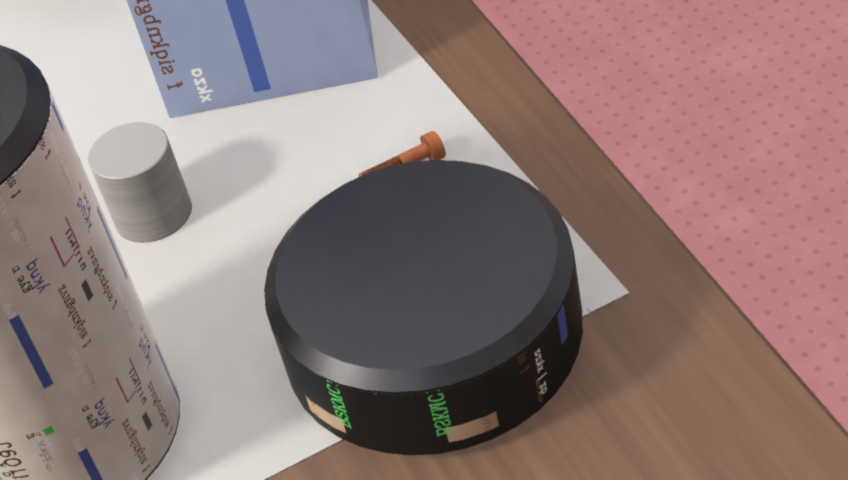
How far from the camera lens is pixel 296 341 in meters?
0.433

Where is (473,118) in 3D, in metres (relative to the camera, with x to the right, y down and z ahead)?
(0.016, -0.039, 0.534)

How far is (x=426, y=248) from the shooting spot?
447 millimetres

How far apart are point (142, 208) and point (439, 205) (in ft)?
0.338

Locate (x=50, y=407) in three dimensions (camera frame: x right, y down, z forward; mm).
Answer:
(-93, 42, 411)

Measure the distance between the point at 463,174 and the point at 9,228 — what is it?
140mm

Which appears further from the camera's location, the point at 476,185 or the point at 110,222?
the point at 110,222

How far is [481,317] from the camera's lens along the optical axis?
42.7 cm

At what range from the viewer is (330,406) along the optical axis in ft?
1.432

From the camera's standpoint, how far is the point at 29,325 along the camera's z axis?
392 mm

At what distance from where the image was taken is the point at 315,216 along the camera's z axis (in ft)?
1.520

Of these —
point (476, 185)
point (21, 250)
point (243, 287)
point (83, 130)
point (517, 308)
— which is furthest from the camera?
point (83, 130)

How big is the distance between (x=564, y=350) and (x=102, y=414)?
0.122 meters

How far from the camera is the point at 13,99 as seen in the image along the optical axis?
0.380m

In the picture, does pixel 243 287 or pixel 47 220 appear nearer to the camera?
pixel 47 220

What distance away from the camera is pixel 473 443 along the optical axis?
1.433 feet

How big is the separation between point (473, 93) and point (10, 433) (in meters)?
0.202
